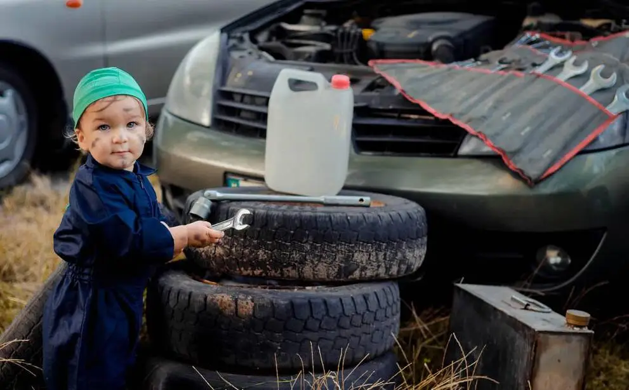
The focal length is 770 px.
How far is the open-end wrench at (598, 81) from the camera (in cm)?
254.3
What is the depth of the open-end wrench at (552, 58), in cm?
274.0
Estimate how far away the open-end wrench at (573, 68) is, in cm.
263.3
